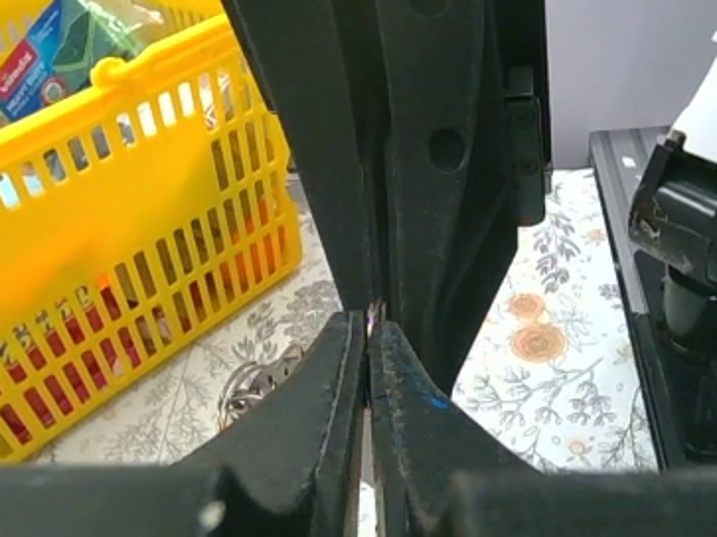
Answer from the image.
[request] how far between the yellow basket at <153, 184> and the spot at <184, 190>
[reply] 2.7 cm
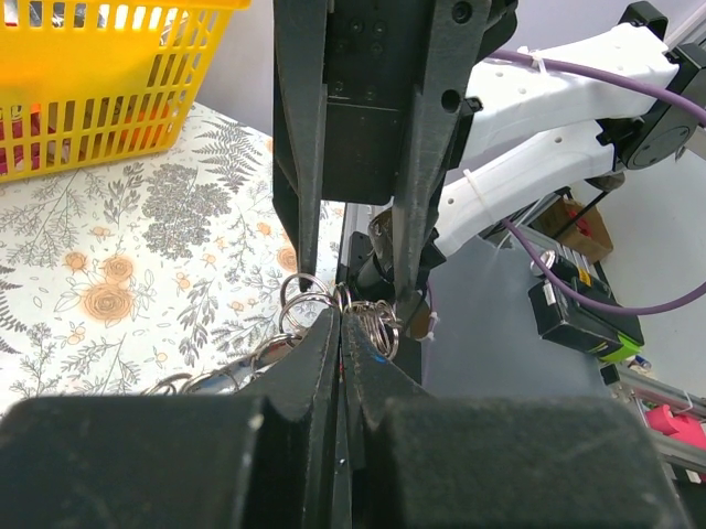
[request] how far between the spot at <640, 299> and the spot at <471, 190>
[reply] 230.6 cm
